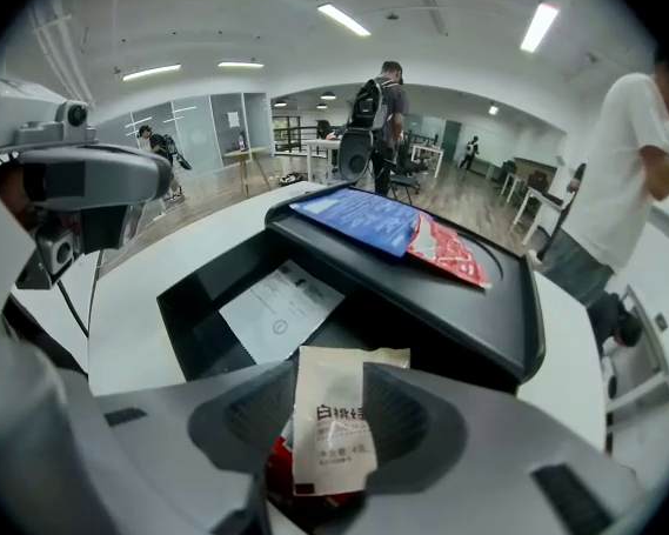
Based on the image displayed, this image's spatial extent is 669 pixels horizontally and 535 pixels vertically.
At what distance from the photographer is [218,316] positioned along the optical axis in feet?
0.509

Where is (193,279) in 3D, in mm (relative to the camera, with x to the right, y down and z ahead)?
(-122, 9, 128)

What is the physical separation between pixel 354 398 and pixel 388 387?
39 mm

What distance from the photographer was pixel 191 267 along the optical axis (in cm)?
22.0

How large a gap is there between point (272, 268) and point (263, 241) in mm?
37

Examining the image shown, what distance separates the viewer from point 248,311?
0.501ft

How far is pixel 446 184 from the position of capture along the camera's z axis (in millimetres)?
3502

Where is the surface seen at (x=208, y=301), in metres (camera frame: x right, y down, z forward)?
(-0.123, 0.033, 0.149)

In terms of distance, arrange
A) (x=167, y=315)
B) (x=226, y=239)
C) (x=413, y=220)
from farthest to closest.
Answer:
(x=226, y=239), (x=413, y=220), (x=167, y=315)

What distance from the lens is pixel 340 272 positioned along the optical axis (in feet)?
0.425

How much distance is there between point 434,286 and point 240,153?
8.876ft

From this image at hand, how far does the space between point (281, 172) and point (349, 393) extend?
4229 millimetres

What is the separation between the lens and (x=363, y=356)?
12.0 cm

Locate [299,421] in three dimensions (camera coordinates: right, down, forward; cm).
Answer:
(-2.1, 9.6, 8.7)

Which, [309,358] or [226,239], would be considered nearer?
[309,358]

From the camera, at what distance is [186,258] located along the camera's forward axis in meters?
0.236

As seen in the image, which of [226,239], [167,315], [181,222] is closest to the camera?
[167,315]

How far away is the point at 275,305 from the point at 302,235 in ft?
0.226

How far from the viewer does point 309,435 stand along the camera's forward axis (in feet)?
0.266

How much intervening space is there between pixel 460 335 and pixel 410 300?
3.5 cm

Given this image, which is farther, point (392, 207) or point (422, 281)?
point (392, 207)

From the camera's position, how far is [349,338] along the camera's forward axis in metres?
0.144

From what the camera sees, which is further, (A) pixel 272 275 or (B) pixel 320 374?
(A) pixel 272 275
